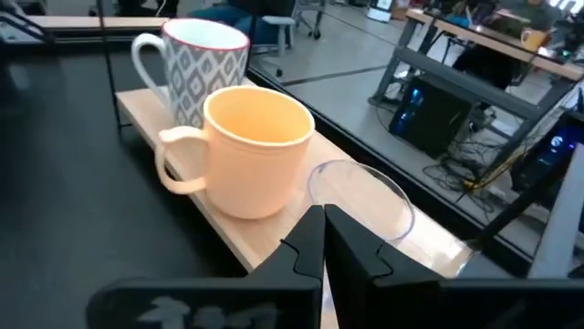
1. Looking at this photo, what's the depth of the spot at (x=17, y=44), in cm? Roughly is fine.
Roughly 44 cm from the viewpoint.
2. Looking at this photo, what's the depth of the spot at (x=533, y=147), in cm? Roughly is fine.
Roughly 160 cm from the viewpoint.
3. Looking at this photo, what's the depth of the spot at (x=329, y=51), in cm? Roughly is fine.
Roughly 307 cm from the viewpoint.
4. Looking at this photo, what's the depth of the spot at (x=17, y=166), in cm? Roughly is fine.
Roughly 30 cm from the viewpoint.
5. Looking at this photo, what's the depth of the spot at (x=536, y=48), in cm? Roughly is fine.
Roughly 158 cm from the viewpoint.
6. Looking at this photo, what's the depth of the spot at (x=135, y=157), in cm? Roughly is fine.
Roughly 35 cm from the viewpoint.
